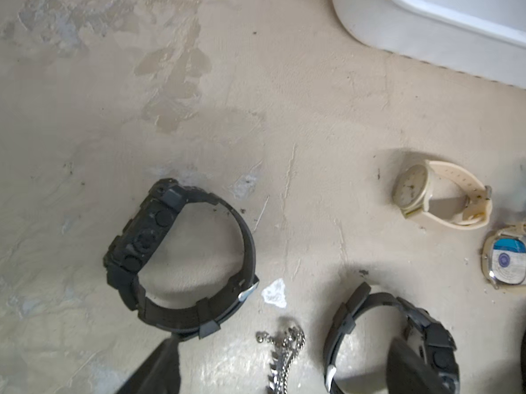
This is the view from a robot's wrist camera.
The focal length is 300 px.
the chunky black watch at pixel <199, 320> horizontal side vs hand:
left
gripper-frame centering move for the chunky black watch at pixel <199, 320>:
1.9 in left, 2.0 in down
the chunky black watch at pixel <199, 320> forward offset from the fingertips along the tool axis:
2.1 in
